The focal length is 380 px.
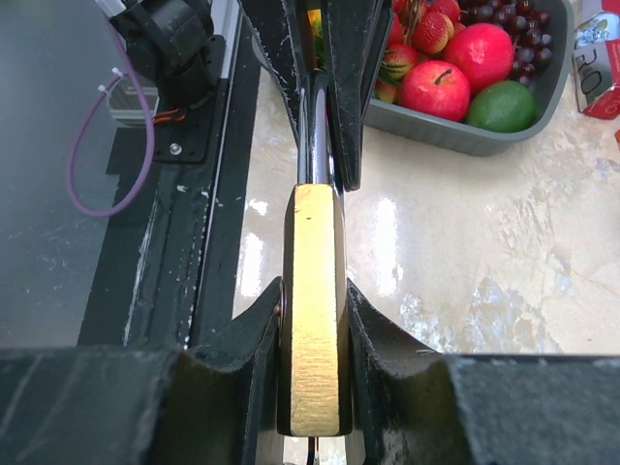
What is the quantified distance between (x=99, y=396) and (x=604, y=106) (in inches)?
22.77

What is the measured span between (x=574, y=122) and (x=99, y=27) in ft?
2.14

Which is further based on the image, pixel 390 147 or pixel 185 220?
pixel 390 147

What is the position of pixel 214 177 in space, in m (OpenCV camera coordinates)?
(-0.122, -0.072, 0.451)

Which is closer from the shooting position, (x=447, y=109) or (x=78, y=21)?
(x=447, y=109)

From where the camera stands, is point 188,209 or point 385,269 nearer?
point 385,269

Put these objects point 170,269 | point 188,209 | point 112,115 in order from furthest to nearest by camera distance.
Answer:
point 112,115
point 188,209
point 170,269

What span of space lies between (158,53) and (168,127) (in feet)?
0.36

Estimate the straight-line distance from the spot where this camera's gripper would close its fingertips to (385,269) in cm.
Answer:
26.6

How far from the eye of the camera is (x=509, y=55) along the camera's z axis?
42.2cm

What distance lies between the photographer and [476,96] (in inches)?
16.65

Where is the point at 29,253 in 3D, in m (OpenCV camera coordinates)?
(-0.316, 0.016, 0.413)

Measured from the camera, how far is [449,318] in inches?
15.19

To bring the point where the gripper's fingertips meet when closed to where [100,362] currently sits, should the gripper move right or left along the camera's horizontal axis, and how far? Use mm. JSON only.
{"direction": "left", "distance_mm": 18}

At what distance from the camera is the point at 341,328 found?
9.4 centimetres

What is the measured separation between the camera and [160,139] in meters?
0.46

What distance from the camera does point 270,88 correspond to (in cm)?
49.4

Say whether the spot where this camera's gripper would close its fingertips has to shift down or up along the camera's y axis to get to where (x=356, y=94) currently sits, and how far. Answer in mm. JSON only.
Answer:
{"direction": "up", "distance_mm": 66}

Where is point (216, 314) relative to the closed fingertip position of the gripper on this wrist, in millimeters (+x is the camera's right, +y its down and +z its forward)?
(-103, 61, 245)

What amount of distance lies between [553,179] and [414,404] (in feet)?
1.59

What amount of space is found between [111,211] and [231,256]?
0.13 metres

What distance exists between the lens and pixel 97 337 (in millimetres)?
379

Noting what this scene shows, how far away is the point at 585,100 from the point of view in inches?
18.16

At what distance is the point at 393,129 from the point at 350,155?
1.091ft

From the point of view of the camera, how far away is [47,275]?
1.325 feet

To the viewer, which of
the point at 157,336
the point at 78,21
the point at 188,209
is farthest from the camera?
the point at 78,21

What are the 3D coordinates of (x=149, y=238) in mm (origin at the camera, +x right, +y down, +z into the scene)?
(-185, 0, 418)
